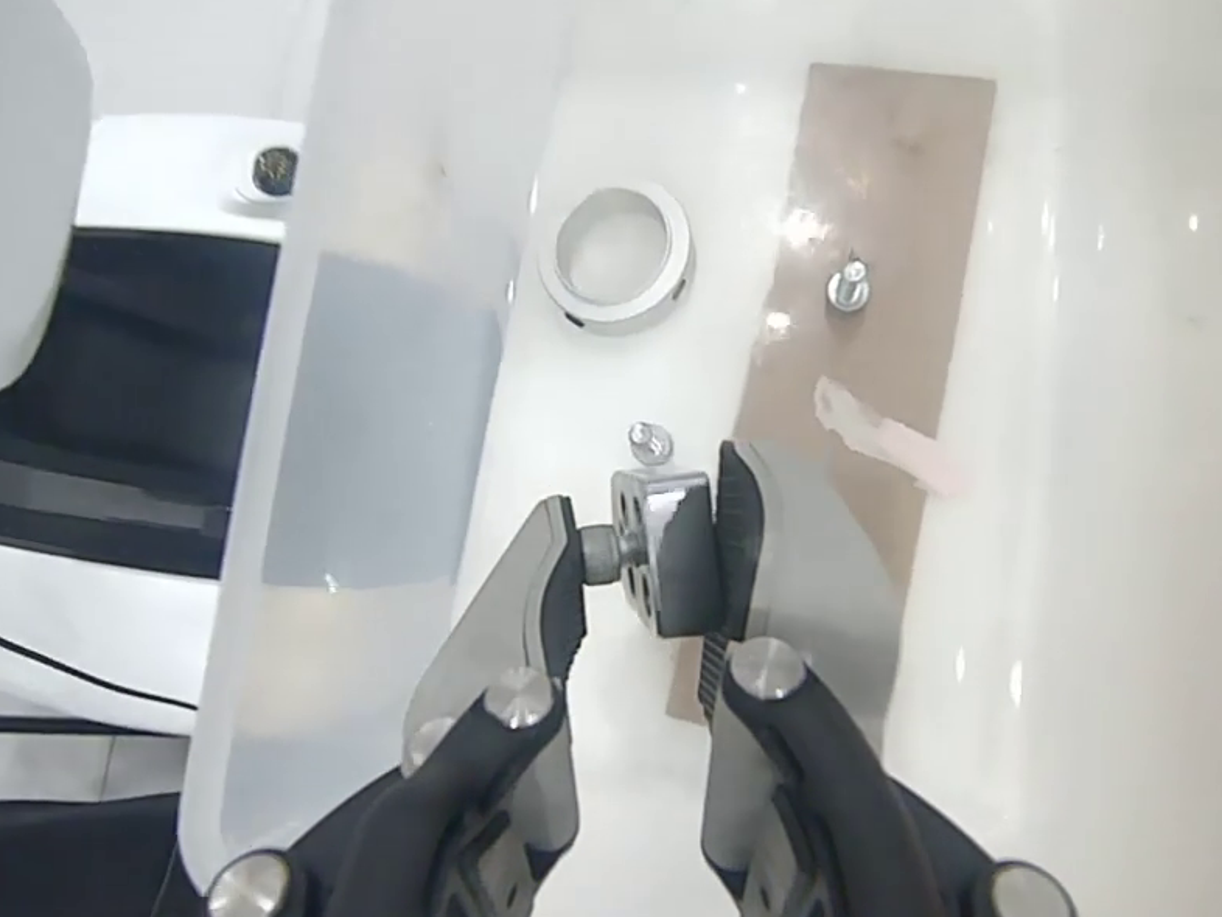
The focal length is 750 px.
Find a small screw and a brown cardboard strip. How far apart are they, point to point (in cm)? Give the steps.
Small screw: pixel (652, 442), depth ≈ 23.2 cm
Brown cardboard strip: pixel (893, 145), depth ≈ 23.4 cm
Difference in the image plane ≈ 12.2 cm
Depth difference = 23.4 - 23.2 = 0.2 cm
Total distance = √(difference in the image plane² + depth difference²) = √(12.2² + 0.2²) = 12.2 cm
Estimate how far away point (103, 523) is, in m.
0.68
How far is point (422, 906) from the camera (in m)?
0.07
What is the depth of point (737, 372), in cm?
23.3
